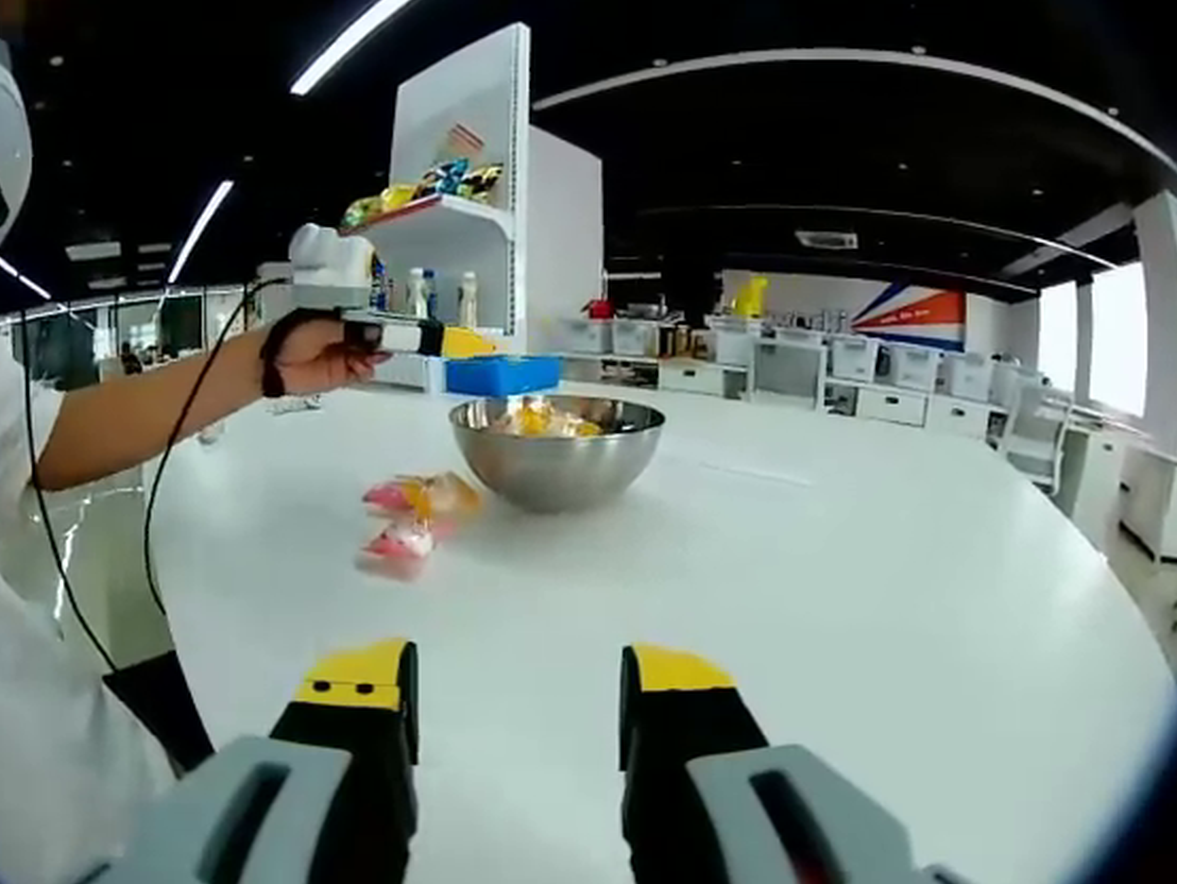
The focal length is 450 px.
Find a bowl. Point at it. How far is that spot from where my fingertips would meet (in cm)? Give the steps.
Where the fingertips would meet: at (565, 614), depth ~ 12.8 cm
Bowl: at (538, 472), depth ~ 34.0 cm
Forward = object depth - fingertip depth = 34.0 - 12.8 = 21.2 cm
Right of the fingertips ~ -0.3 cm
Down from the fingertips ~ -2.4 cm
Straight-line distance = sqrt(forward**2 + right**2 + down**2) = sqrt(21.2**2 + (-0.3)**2 + (-2.4)**2) = 21.3 cm
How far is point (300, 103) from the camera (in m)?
2.39
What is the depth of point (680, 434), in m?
0.72
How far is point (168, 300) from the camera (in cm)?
496.9
